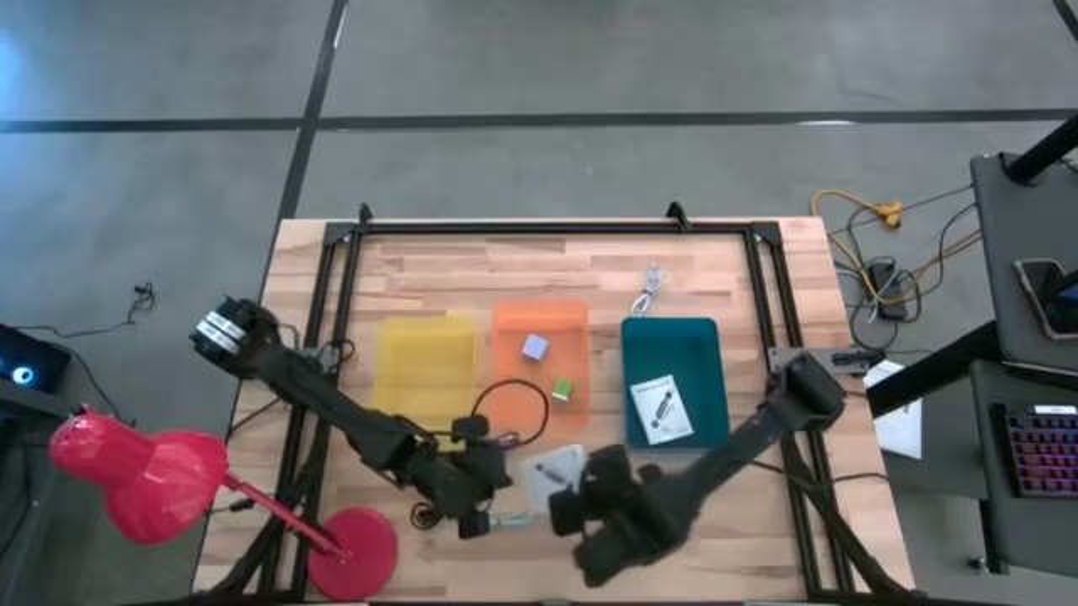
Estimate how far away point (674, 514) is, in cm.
62.2
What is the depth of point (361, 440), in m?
0.695
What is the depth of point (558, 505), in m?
0.753
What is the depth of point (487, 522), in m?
0.774
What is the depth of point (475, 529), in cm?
76.2
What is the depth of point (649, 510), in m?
0.628
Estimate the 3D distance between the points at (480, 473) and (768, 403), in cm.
39.7
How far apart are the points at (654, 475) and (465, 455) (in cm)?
28.6
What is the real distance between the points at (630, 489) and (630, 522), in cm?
9.1
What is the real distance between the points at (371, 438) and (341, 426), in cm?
4.2
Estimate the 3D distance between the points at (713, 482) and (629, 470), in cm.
16.6
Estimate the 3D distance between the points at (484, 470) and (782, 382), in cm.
41.5
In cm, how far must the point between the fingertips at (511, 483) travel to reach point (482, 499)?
7.7
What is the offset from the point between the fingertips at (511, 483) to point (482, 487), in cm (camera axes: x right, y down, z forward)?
-3.9, -1.9, -7.3
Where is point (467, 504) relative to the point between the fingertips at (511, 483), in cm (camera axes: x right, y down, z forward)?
-6.1, 0.2, -8.2
